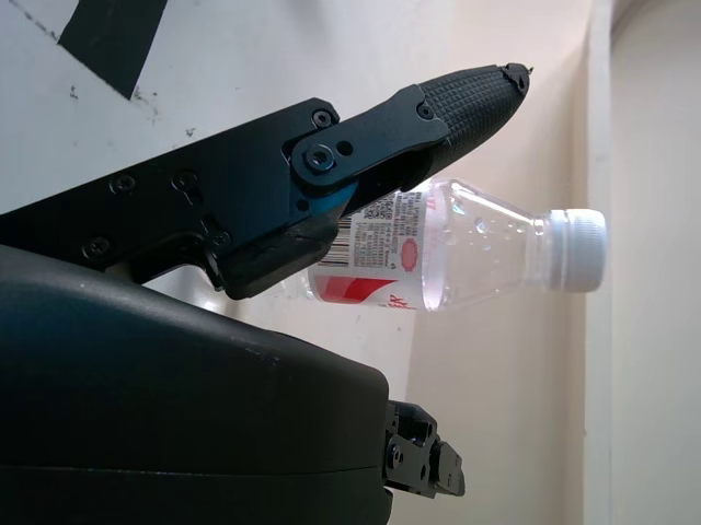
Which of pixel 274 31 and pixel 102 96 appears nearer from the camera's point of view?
pixel 102 96

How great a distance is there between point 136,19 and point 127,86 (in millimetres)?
29

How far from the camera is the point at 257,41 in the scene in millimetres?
249

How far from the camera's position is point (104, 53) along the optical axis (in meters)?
0.16

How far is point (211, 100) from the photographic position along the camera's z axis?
0.21 meters

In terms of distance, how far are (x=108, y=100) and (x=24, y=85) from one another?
0.095ft

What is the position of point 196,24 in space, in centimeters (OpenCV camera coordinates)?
(-7.8, -11.4, 20.3)

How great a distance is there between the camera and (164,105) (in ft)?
0.61

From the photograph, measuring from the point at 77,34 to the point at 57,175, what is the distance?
0.05m

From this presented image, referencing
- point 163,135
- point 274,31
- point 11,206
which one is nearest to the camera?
point 11,206

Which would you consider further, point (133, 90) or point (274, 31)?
point (274, 31)

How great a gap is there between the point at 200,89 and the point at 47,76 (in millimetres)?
75

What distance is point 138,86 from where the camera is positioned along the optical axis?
17.3 centimetres

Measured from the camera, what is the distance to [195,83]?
203 mm

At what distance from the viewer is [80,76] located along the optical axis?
150 mm

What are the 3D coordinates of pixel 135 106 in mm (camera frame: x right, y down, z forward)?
(-90, -63, 172)

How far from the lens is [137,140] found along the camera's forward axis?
0.17 meters

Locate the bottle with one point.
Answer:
[461,254]
